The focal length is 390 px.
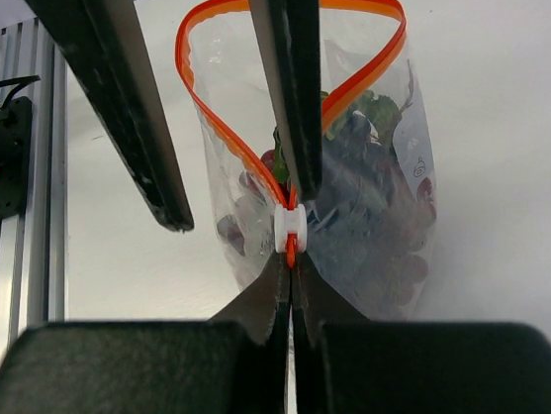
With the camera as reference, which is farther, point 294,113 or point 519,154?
point 519,154

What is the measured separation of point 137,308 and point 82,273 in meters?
0.080

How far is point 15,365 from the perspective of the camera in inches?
1.31

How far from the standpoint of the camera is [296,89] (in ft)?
0.235

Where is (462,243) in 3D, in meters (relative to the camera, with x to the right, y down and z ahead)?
(0.171, 0.033, 0.346)

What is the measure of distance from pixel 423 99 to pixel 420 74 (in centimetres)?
4.2

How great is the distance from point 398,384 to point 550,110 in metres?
0.474

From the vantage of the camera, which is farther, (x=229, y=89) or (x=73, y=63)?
(x=229, y=89)

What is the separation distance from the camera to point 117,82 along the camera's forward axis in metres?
0.067

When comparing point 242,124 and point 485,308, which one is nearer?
point 485,308

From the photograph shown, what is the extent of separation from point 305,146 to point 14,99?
2.072ft

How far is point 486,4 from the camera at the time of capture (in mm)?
488

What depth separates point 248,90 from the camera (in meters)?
0.494

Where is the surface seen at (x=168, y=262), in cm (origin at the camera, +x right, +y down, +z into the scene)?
(-10.8, 5.7, 39.9)

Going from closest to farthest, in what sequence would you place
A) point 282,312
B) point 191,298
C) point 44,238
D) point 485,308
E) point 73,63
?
point 73,63
point 282,312
point 485,308
point 191,298
point 44,238

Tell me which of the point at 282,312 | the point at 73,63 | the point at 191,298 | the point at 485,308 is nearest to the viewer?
the point at 73,63

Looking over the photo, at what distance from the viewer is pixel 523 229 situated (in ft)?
1.116

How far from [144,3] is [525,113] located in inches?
23.26

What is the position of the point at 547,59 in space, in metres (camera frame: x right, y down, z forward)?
(0.314, -0.170, 0.426)

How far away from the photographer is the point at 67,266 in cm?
42.2

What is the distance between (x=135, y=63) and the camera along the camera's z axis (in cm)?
7.5

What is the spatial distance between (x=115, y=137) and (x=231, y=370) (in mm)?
53

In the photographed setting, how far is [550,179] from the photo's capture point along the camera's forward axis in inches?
14.05
